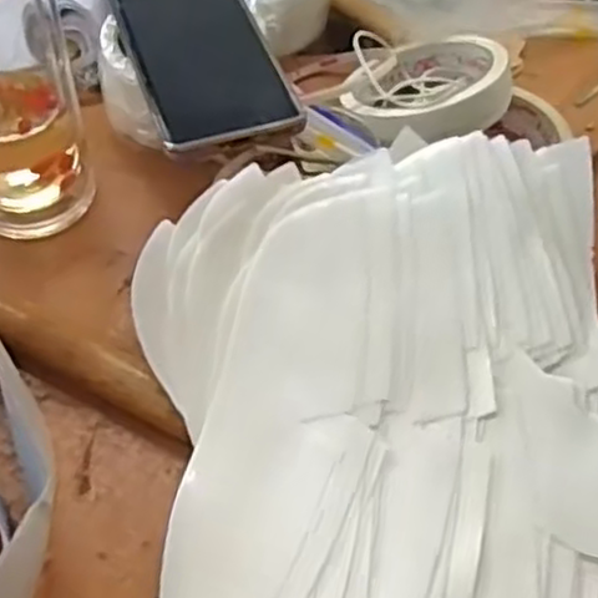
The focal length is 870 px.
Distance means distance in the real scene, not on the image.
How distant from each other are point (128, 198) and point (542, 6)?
0.974 ft

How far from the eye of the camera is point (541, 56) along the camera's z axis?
0.560m

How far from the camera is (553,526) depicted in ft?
1.213

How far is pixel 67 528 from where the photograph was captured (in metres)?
0.379

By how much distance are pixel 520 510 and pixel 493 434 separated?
0.107ft

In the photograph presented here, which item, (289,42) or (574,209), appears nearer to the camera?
(574,209)

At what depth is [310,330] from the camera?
398mm

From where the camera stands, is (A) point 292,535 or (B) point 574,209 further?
(B) point 574,209

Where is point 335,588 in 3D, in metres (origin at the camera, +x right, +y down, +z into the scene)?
(0.013, 0.109, 0.348)

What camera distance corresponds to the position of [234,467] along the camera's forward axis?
0.375 metres

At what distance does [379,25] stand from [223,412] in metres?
0.306

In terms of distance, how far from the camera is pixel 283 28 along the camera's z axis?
52.2 centimetres

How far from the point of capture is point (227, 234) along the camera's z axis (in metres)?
0.411

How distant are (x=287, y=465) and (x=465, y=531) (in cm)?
7.5

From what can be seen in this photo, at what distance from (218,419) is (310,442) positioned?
0.042 m

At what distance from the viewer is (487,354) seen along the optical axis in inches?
15.84

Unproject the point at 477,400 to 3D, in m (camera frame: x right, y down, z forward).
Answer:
(0.077, 0.043, 0.393)

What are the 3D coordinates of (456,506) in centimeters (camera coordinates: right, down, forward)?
(6.3, 8.3, 37.0)

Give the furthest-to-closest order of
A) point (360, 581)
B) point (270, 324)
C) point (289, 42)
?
1. point (289, 42)
2. point (270, 324)
3. point (360, 581)

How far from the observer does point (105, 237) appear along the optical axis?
18.63 inches

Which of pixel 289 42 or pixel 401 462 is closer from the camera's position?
pixel 401 462

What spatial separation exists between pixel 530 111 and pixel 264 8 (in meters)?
0.167

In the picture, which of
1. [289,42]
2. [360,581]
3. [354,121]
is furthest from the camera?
[289,42]
